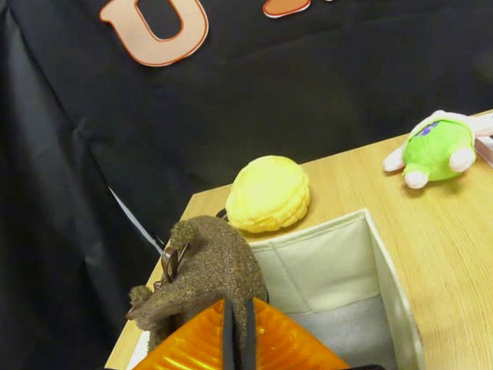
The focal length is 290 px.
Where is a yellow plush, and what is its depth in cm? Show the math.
Position in the image: (269, 196)
Endpoints: (229, 194), (309, 194)
Apparent span = 309 − 229 = 80 px
Physical span ≈ 14.2 cm
Depth = focal length × physical span / apparent span = 290 × 14.2 / 80 = 51.5 cm
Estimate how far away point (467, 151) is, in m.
0.330
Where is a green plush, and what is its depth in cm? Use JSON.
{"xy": [433, 157], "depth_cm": 38.5}
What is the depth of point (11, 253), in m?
0.596
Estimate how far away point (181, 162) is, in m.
0.906
